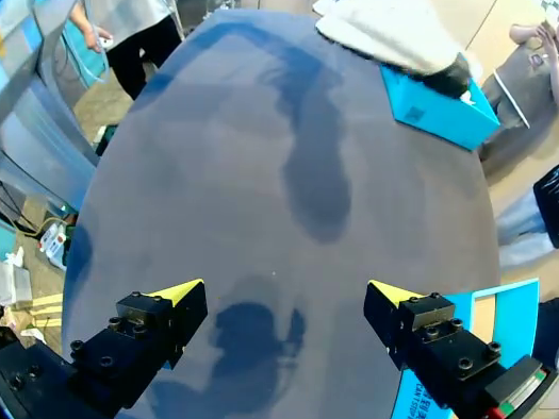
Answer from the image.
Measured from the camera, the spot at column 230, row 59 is 49.7 cm away.
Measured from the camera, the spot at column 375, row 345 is 29.1 cm away.
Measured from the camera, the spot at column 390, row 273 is 33.5 cm away.
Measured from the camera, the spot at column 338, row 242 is 34.7 cm away.
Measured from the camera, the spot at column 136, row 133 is 38.9 cm away.
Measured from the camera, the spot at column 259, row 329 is 29.2 cm away.
